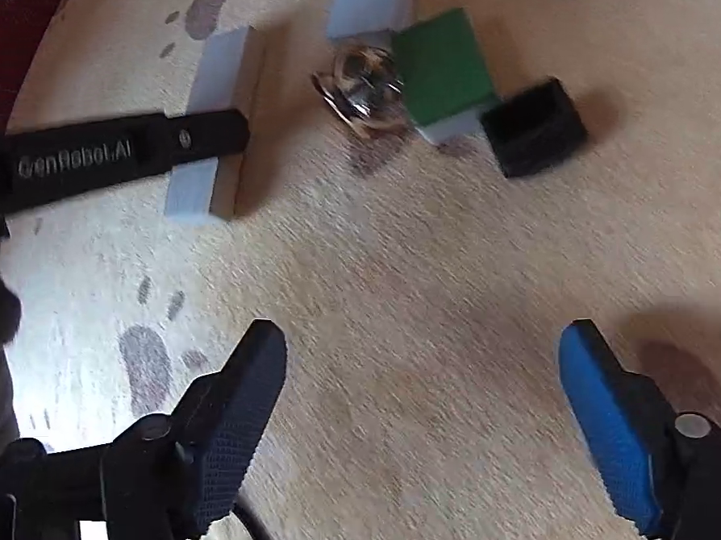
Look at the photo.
(1) If the left and right halves of the photo were swapped, would the black cap at (533, 126) end up in the right half?
A) no B) yes
Solution: A)
(2) Switching this landscape shot to portrait by rotating it 90 degrees to the left, is the shiny metal ball above or below the black cap at (533, 126)?
A) above B) below
Solution: B)
